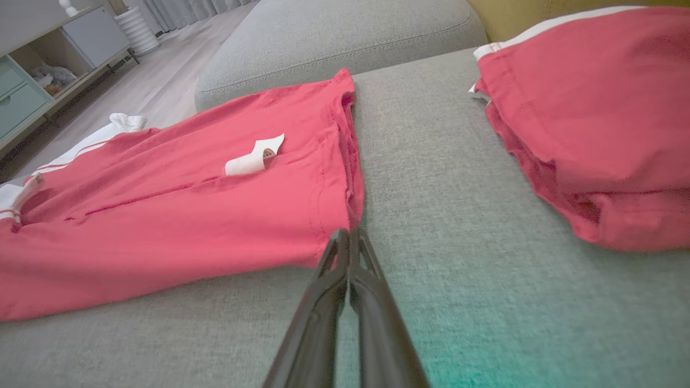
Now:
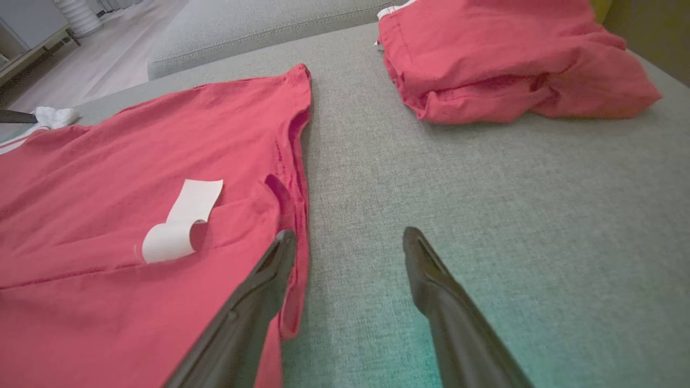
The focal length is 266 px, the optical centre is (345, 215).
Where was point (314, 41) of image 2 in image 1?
[382, 80]
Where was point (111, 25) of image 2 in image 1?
[167, 44]
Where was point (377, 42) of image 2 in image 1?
[475, 89]
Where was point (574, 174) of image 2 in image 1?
out of view
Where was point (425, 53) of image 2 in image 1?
[567, 120]
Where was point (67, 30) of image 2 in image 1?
[128, 49]
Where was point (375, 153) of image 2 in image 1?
[505, 286]
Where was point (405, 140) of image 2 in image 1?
[552, 265]
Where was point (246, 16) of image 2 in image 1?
[297, 43]
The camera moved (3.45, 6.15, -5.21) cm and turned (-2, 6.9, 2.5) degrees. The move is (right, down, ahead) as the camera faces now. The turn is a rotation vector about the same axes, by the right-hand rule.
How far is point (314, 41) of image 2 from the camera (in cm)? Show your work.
Match in image 1: (382, 80)
Lens distortion: small
Corrected for the turn = (382, 80) rotated by (2, -6.9, -2.5) degrees = (344, 68)
Parallax in x = 344 - 314 = 30 px
Pixels from centre = 344 - 345 = -1 px
Depth = (focal length * move right - pixels from centre * move ahead) / parallax = (266 * 3.45 - (-1) * (-5.21)) / 30 = (917.7 - 5.21) / 30 = 912.49 / 30 = 30.4 cm
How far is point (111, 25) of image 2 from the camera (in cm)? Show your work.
Match in image 1: (167, 44)
Lens distortion: too large to triangulate
Depth: about 228.6 cm
